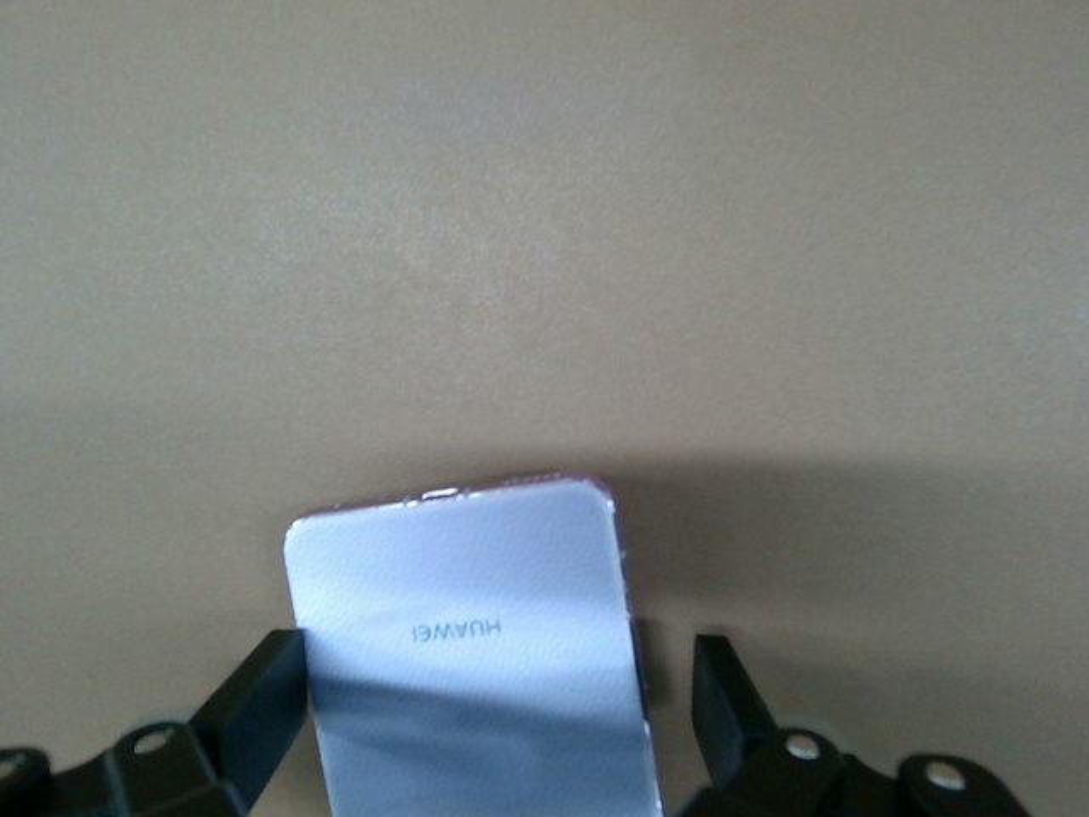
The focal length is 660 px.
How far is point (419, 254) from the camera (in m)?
0.156
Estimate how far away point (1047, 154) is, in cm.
14.8
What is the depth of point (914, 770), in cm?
9.8
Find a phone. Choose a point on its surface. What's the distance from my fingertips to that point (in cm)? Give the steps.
Where the fingertips would meet: at (505, 651), depth ≈ 16.4 cm
Phone: at (463, 613), depth ≈ 14.1 cm
Forward = object depth − fingertip depth = 14.1 − 16.4 = -2.3 cm
Right of the fingertips ≈ -0.7 cm
Down from the fingertips ≈ -1.6 cm
Straight-line distance = √(forward² + right² + down²) = √((-2.3)² + (-0.7)² + (-1.6)²) = 2.9 cm
